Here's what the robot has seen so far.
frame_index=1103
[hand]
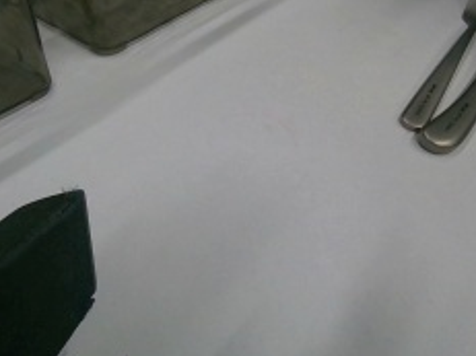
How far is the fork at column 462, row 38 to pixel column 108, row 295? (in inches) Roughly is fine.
10 in
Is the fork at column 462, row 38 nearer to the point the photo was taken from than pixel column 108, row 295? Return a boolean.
False
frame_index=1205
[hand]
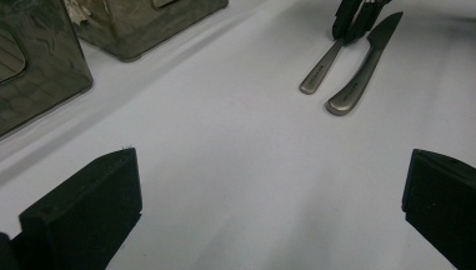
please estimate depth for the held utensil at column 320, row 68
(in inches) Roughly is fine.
9 in
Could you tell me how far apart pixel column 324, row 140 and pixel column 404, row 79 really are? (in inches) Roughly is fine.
5 in
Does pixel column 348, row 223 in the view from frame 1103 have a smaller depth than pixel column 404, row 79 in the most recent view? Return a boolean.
True
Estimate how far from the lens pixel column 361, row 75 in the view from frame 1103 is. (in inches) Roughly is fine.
10 in
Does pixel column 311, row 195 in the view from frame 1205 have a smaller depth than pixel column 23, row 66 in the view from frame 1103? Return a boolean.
True
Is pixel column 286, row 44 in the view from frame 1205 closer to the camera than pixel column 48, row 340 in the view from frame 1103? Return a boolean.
False
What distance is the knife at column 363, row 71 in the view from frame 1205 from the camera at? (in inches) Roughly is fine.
9 in
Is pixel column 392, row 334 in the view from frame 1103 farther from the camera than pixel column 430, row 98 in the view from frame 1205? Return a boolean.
False
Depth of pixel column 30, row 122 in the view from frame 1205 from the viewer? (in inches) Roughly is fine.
7 in
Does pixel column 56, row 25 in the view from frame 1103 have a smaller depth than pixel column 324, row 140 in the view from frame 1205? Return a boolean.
False
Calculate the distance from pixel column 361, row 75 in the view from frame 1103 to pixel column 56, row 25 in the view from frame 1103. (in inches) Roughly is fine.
7 in
